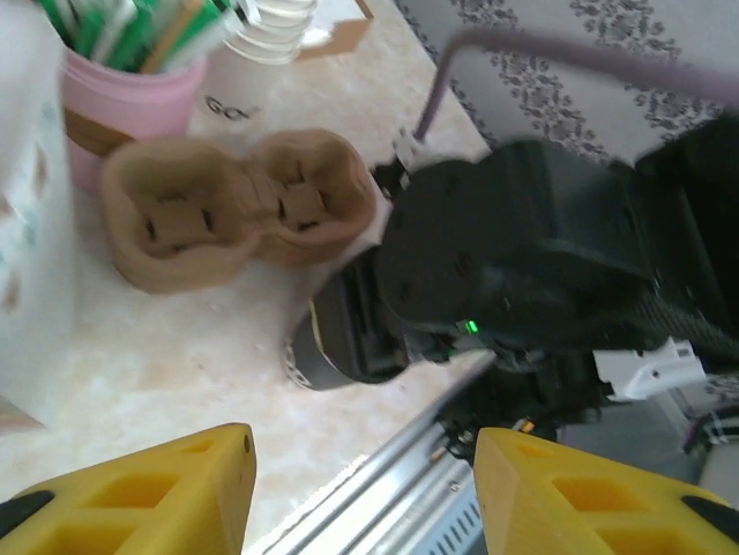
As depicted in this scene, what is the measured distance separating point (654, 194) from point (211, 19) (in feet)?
0.770

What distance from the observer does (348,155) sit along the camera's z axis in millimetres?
407

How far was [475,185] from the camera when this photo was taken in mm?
137

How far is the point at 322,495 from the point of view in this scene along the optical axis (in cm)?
39.4

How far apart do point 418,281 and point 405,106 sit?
21.21 inches

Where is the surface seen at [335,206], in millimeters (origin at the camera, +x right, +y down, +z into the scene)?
(-25, -70, 424)

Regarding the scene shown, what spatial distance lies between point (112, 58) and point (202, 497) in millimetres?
277

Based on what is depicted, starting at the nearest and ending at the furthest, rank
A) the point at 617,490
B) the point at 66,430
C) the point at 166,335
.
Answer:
the point at 617,490 → the point at 66,430 → the point at 166,335

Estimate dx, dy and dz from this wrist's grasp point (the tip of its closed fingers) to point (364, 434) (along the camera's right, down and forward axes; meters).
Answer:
(0.001, 0.111, 0.338)

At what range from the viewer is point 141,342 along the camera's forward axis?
0.368 m

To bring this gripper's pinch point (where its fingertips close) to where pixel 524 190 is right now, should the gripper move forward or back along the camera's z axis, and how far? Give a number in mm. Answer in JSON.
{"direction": "forward", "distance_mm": 29}

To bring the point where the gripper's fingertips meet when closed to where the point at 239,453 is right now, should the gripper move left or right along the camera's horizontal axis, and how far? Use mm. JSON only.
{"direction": "left", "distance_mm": 23}

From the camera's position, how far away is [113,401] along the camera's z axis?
34.4 cm

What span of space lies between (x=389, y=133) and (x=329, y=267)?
225mm

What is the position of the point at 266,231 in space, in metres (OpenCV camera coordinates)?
(-0.075, -0.039, 0.354)

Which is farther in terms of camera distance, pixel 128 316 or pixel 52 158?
pixel 128 316

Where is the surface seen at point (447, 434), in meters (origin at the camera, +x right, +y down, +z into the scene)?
(0.090, 0.160, 0.475)

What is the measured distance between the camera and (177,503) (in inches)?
2.42

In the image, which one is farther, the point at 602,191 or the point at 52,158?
the point at 52,158

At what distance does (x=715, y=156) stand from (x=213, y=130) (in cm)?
43.6

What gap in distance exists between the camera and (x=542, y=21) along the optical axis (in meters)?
0.630

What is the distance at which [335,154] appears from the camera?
16.18 inches

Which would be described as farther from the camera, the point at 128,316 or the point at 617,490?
the point at 128,316

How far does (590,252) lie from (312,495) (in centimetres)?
34.6

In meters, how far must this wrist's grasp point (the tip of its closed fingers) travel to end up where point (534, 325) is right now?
0.084

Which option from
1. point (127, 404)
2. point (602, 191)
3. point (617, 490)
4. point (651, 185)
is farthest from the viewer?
point (127, 404)

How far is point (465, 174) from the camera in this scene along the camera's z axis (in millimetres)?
141
